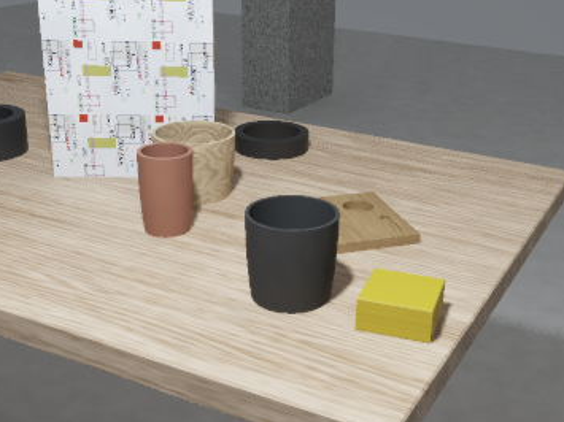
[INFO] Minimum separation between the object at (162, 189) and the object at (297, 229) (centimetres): 12
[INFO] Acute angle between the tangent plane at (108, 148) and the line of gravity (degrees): 0
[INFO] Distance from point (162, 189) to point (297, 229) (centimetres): 15
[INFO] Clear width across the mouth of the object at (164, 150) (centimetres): 5
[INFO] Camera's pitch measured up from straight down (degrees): 67
